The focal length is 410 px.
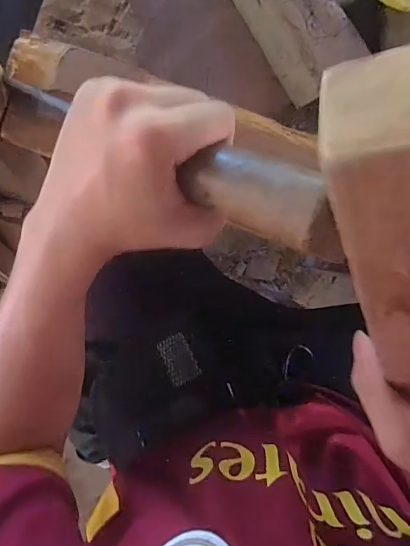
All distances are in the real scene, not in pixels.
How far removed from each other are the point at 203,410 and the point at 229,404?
0.99 inches

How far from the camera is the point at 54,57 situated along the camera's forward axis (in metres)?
0.249

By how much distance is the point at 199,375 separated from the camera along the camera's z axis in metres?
0.428

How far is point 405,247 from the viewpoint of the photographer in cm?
14.2

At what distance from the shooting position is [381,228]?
0.136 metres

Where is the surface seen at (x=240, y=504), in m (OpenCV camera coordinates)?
(0.020, 0.138, 0.276)

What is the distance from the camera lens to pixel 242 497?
0.282 metres

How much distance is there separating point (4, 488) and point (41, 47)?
0.912 ft

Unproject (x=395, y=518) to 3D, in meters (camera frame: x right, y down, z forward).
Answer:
(0.128, 0.163, 0.320)

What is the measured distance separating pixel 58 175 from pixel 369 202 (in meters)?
0.150

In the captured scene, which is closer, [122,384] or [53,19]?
[53,19]

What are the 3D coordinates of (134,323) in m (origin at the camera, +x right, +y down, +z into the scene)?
(-0.076, 0.051, 0.448)

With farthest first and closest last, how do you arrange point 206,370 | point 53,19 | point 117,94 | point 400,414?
1. point 206,370
2. point 53,19
3. point 400,414
4. point 117,94

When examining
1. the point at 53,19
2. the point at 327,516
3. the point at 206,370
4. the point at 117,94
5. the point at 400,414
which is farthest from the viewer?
the point at 206,370

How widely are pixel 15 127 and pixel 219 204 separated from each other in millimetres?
190

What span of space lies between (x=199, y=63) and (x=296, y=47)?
0.232ft

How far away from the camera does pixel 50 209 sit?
0.209 metres

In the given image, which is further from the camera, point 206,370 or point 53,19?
point 206,370

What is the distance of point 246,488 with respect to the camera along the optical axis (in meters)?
0.292

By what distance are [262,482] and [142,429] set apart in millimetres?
153

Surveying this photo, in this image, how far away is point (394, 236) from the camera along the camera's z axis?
5.42 inches

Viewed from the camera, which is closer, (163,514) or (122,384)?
(163,514)

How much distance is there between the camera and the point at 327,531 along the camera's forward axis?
0.289 meters
